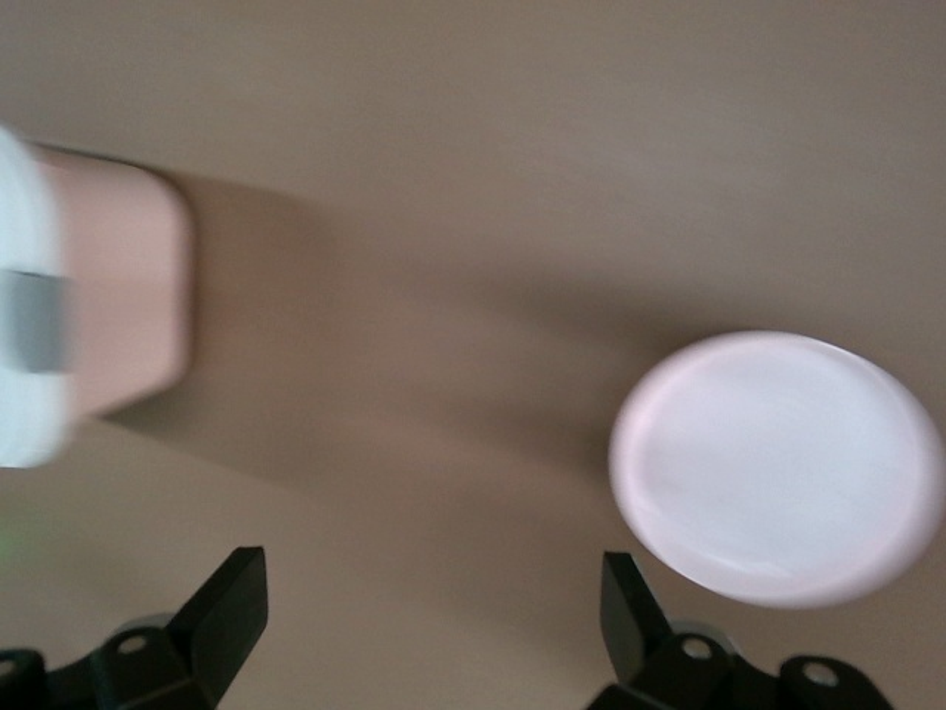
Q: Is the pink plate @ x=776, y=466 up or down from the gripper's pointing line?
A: down
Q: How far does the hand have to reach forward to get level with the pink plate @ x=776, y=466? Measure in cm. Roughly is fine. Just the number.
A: 21
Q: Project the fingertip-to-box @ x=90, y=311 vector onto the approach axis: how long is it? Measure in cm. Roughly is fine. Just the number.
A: 24
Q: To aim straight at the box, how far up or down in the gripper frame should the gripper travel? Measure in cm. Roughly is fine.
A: 6 up
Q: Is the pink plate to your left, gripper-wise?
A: nope
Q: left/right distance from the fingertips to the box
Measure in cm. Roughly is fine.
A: 26 left
